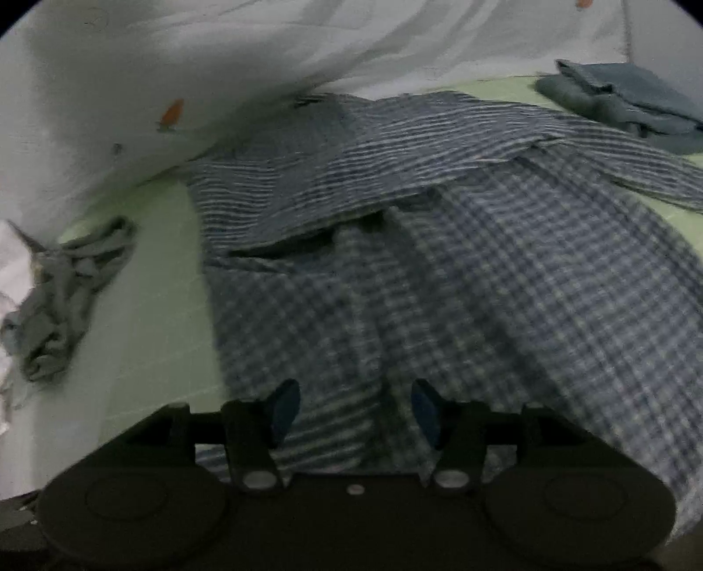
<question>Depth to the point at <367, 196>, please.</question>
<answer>27.9 cm.</answer>
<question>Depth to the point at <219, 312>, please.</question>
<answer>25.7 cm.</answer>
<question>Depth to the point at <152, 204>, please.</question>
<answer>48.8 cm.</answer>
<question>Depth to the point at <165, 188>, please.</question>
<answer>50.8 cm.</answer>
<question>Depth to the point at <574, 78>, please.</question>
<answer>34.3 cm.</answer>
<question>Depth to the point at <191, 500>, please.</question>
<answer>4.5 cm.</answer>
